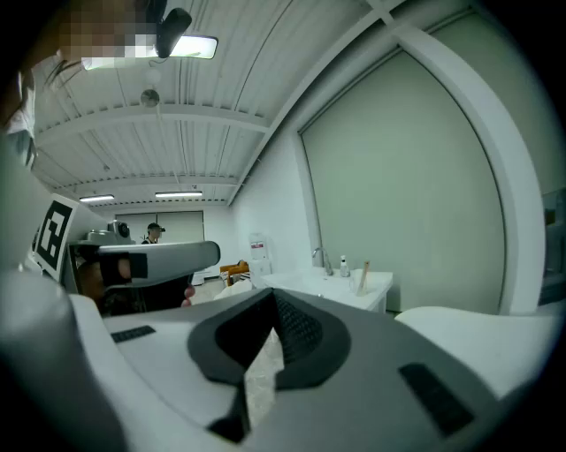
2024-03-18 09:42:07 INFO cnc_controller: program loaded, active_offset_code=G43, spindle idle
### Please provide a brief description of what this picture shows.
The picture shows a wide-angle view over a grey gripper with black jaws in a bright white room, with a white counter, a large pale panel and a person in the background.

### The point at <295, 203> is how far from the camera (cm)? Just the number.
150

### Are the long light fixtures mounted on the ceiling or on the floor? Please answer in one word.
Ceiling

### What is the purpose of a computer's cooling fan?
A cooling fan moves air through the computer to carry heat away from its components.

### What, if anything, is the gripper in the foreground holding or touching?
A pale, speckled area is visible between the dark jaws, but it is unclear whether the gripper is holding anything.

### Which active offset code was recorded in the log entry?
The code was G43.

